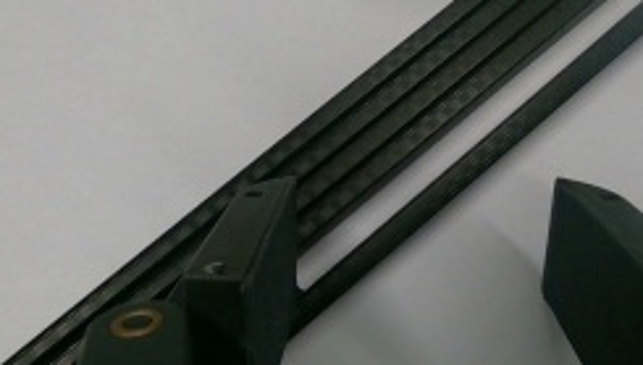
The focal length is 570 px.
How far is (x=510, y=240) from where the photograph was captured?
111 mm

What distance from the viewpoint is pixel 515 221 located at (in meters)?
0.113

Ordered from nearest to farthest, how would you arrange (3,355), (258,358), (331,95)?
(258,358) → (3,355) → (331,95)

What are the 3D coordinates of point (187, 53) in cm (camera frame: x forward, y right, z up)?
(14.3, -3.3, 3.2)

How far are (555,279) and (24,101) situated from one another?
4.95 inches

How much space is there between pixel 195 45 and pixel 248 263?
8.9cm

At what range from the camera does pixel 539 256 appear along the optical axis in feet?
0.358

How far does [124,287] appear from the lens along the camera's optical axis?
111mm

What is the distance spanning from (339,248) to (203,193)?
32 millimetres

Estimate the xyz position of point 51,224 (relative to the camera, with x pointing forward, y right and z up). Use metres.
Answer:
(0.124, -0.057, -0.009)

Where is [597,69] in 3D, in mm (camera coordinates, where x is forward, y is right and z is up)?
(126, 63, 26)

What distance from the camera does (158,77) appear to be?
5.54 inches

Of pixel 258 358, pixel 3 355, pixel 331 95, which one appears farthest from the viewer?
pixel 331 95

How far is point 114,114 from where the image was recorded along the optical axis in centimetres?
13.7

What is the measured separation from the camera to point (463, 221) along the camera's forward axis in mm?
114

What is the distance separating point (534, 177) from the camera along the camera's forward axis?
0.384 ft

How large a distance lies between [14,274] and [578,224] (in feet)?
0.353

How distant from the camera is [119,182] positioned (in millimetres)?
127

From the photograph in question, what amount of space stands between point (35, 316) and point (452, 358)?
0.264 feet

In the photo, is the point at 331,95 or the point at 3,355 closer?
the point at 3,355

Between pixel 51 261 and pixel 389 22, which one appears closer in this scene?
pixel 51 261

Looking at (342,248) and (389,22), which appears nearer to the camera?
(342,248)
